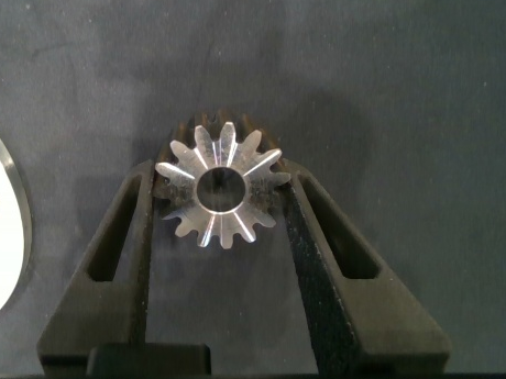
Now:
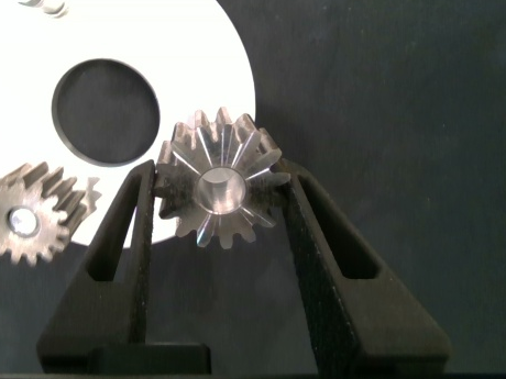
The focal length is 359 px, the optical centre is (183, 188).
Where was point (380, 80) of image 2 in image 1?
[145, 76]
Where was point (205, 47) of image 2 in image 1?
out of view
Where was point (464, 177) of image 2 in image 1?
[316, 165]
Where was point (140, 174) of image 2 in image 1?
on the gripper
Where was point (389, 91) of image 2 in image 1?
[164, 86]
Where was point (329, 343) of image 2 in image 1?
on the gripper
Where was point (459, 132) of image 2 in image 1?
[282, 110]
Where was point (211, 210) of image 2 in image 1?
moved
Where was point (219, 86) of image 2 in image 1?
out of view
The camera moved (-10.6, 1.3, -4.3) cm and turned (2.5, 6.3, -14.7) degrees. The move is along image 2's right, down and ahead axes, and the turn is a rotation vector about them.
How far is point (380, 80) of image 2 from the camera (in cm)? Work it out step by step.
Same point in image 1: (145, 76)
Lens distortion: small
Corrected for the turn = (145, 76) rotated by (-2.5, -6.3, 14.7) degrees = (134, 80)
Shift in x = 134 − 380 = -246 px
Pixels from centre = 134 − 183 = -49 px
Depth = (focal length × move right − pixels from centre × move ahead) / shift = (359 × (-10.6) − (-49) × (-4.3)) / (-246) = (-3805.4 − 210.7) / (-246) = -4016.1 / (-246) = 16.3 cm
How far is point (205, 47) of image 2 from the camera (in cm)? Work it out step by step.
Same point in image 1: out of view, so can't triangulate
Estimated depth ≈ 15.3 cm
